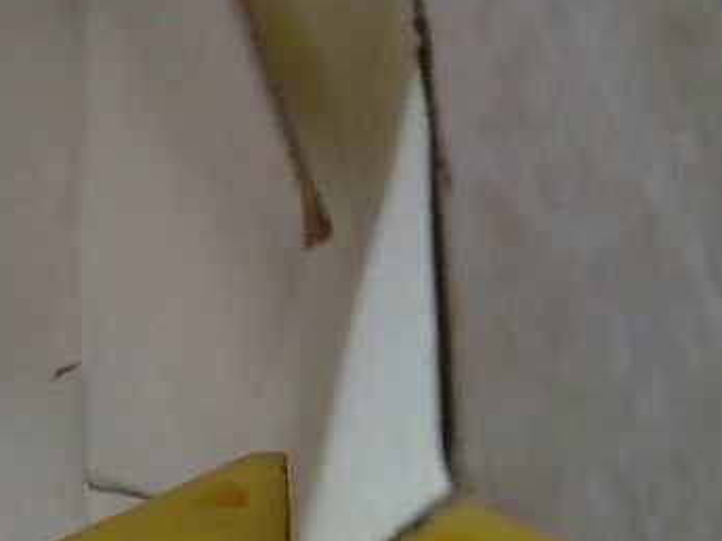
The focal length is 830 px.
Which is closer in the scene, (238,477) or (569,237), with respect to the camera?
(238,477)

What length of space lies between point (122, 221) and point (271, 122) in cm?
4.6

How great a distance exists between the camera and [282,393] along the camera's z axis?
20.6cm

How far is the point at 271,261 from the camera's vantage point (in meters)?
0.208

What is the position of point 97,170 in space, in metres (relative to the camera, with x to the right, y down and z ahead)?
(-0.061, -0.023, 0.186)

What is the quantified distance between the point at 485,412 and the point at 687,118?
143mm

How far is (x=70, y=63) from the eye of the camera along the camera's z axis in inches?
7.21

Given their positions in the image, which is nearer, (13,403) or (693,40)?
(13,403)

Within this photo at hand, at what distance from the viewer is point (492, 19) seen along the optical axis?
259mm

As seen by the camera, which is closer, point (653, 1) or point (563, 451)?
point (563, 451)

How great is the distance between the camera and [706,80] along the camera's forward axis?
1.042 ft

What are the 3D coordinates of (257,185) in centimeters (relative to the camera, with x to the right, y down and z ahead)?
(-2.6, -2.2, 20.7)

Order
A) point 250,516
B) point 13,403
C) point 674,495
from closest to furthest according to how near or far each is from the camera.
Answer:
1. point 250,516
2. point 13,403
3. point 674,495

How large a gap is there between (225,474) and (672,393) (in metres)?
0.236

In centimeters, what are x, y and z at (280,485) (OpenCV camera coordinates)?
(-0.8, 2.1, 8.4)

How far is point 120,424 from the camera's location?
18.5 cm

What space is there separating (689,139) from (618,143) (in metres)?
0.039

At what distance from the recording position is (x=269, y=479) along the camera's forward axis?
8.6 cm

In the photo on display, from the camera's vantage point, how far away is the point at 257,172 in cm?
20.7

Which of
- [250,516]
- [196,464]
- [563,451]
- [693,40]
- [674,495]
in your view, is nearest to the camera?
[250,516]

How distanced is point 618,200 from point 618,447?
0.080 meters

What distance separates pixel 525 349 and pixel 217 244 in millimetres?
104

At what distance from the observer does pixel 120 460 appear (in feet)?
0.604
